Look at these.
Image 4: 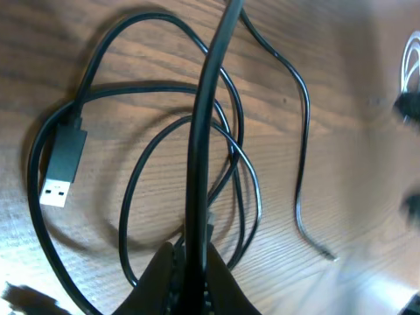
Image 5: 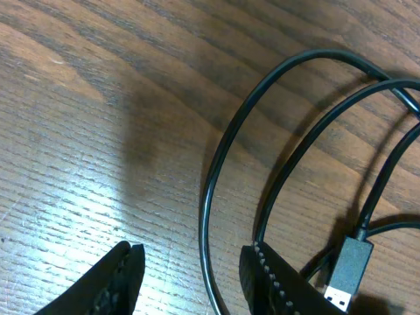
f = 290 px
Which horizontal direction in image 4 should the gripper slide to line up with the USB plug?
Left

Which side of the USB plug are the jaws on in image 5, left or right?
Left

